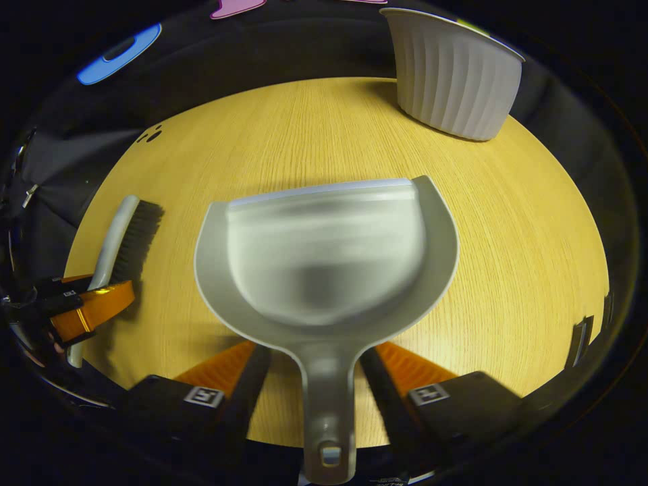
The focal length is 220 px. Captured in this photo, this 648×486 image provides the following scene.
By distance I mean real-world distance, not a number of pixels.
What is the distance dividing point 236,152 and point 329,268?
0.765 ft

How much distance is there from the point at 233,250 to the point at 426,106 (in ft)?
1.026

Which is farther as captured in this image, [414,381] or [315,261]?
[315,261]

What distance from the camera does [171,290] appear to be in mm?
180

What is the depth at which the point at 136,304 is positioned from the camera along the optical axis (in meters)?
0.175

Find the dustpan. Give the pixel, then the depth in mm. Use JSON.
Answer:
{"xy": [325, 263], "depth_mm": 169}

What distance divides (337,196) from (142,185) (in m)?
0.352

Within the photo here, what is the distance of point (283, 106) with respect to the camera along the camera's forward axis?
1.042 ft

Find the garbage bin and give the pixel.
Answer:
(451,81)

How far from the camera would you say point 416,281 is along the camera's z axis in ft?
0.492

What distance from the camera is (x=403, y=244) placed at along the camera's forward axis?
6.56 inches

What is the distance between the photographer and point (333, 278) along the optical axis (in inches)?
6.45

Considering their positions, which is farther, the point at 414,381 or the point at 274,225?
the point at 274,225

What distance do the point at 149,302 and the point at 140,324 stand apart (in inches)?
1.46

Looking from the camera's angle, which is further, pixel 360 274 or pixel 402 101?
pixel 402 101

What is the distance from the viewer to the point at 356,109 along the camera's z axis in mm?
288

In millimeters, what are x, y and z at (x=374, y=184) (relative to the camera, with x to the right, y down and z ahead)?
(42, -54, 169)

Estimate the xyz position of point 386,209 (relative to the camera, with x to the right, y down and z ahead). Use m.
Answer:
(0.053, -0.032, 0.175)

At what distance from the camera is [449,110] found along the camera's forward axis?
192mm
